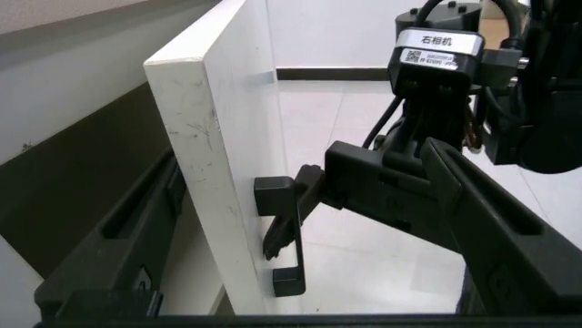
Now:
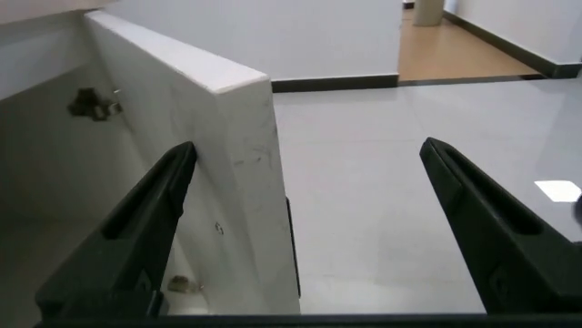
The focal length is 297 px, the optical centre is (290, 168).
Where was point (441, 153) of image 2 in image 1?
on the gripper
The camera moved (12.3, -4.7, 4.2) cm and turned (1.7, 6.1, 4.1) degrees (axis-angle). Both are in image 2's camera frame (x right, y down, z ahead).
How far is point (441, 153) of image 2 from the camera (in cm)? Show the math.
In image 1: it moves with the camera, so can't triangulate
Estimated depth ≈ 11.0 cm
